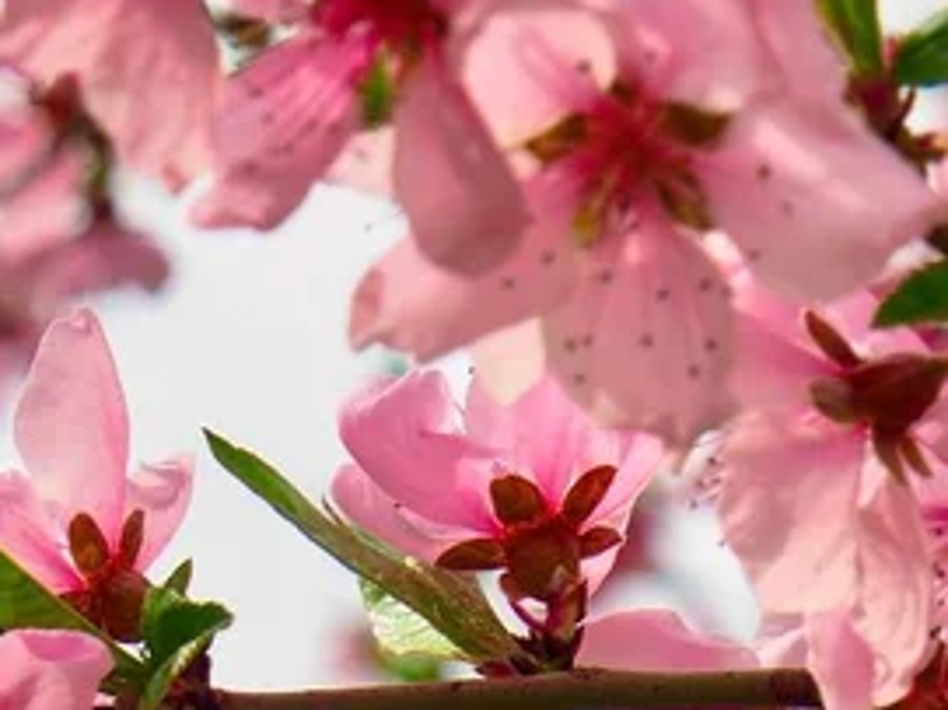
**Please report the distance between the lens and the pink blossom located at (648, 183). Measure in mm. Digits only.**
251

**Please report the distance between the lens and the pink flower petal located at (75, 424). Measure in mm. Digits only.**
281

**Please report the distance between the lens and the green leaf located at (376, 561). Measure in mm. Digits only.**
261

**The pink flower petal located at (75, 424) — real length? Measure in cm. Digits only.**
1.8

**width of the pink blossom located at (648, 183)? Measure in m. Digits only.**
0.031

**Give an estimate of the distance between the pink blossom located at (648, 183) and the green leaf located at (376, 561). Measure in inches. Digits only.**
1.3

